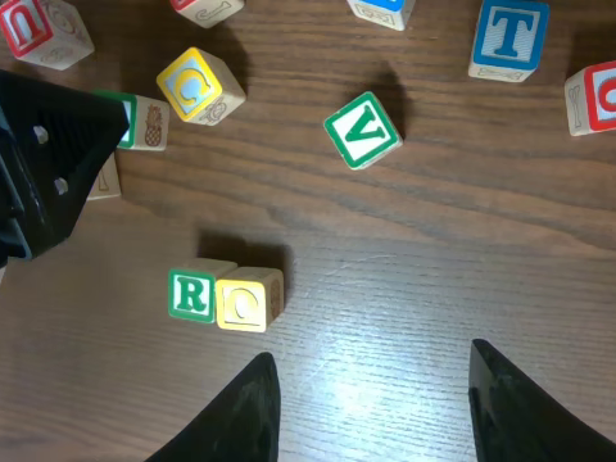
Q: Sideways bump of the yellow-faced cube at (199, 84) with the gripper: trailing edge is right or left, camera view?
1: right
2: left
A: 1
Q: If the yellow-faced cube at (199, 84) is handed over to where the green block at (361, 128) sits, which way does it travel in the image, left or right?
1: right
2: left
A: 1
